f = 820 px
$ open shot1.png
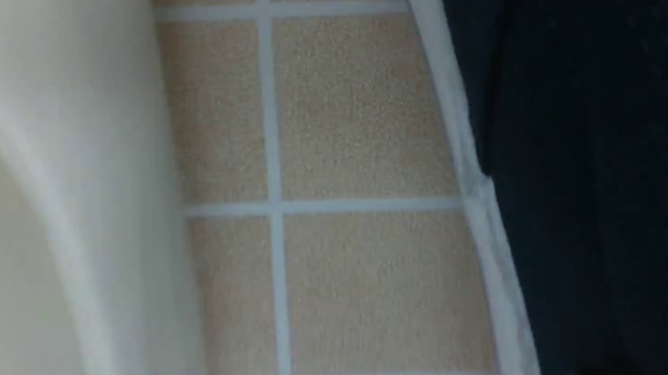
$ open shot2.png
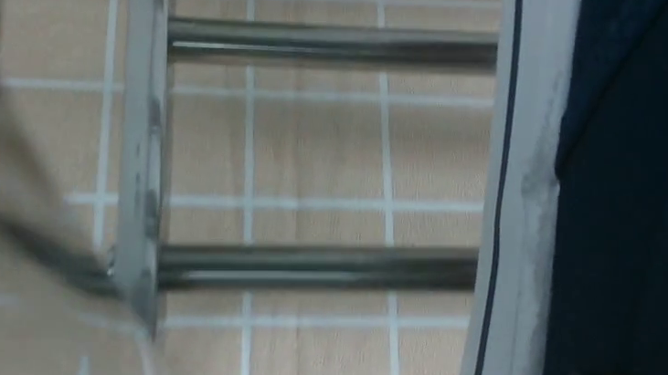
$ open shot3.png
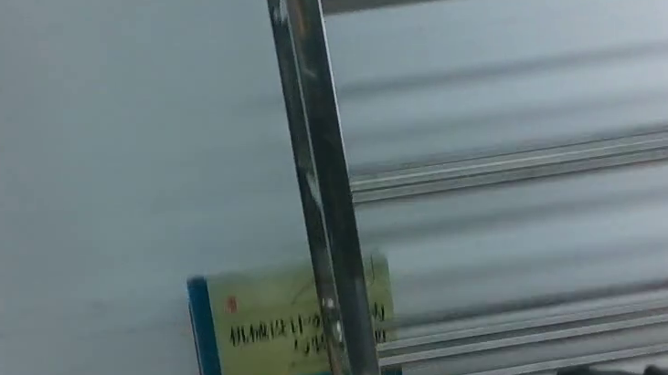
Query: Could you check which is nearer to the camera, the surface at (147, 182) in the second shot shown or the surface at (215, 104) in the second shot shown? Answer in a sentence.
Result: It looks like the surface at (147, 182) in the second shot shown is nearer.
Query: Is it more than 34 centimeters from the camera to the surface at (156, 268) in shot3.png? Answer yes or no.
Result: Yes
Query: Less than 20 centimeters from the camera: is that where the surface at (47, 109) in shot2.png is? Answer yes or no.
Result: No
